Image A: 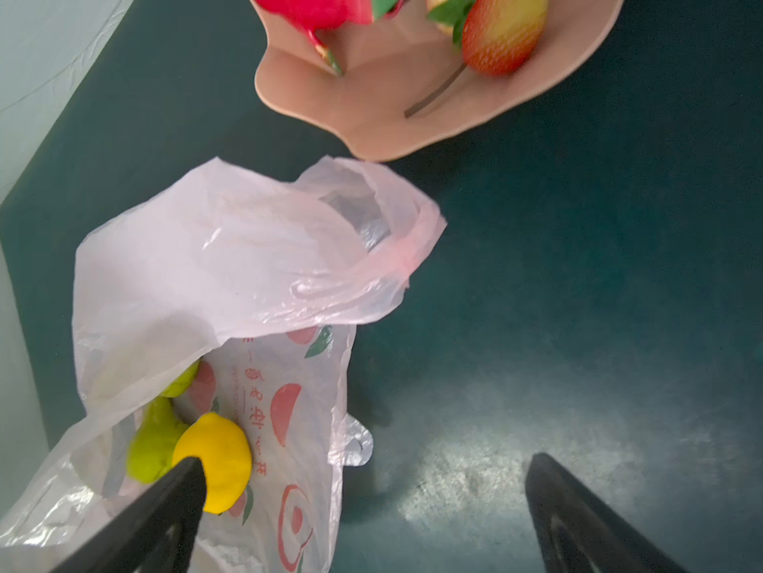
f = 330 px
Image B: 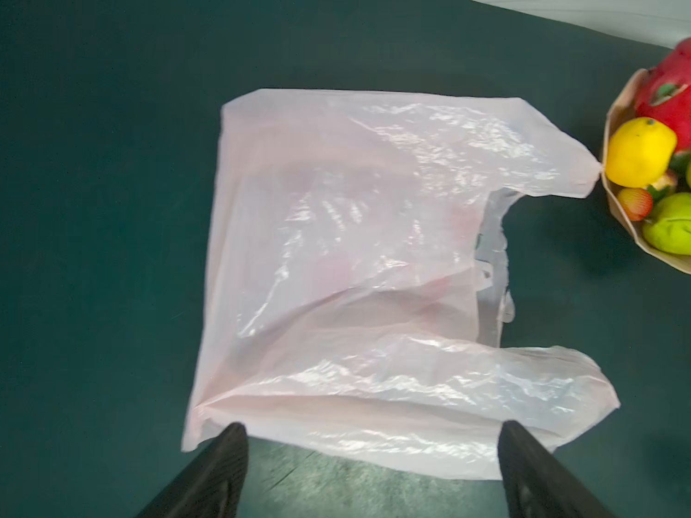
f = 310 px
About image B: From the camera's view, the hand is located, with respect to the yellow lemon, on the left.
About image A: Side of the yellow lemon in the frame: left.
